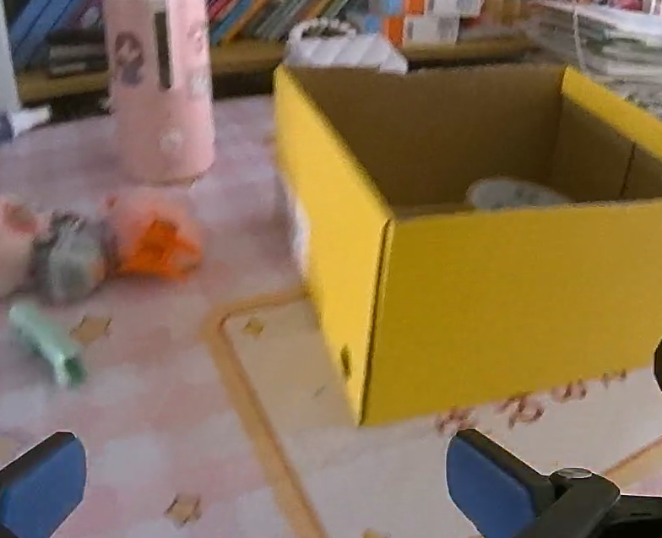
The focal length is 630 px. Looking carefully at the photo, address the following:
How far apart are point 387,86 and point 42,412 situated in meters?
0.310

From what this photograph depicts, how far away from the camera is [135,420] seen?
0.304 meters

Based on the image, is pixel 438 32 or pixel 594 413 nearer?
pixel 594 413

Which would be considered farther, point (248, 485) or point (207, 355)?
point (207, 355)

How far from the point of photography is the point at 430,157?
478 mm

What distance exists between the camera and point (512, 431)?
0.311m

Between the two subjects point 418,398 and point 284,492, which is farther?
point 418,398

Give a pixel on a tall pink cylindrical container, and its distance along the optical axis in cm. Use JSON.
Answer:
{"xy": [160, 84], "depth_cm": 46.2}

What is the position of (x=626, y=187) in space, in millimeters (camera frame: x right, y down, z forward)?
(215, -59, 419)

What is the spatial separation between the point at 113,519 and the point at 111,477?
0.024 m

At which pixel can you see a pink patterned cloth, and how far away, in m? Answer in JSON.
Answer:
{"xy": [138, 424], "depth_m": 0.301}

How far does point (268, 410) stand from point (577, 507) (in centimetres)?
24.3

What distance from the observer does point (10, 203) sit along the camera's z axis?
0.365m

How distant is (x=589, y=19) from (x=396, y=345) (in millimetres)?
579

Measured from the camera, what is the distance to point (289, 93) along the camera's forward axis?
1.267 feet

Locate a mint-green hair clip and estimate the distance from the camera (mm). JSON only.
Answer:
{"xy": [48, 340], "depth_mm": 314}

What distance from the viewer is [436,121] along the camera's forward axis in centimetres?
46.1

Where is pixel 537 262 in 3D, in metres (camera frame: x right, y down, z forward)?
(0.094, -0.003, 0.275)

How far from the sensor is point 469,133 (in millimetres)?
473

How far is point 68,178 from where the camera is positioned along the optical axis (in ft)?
1.716
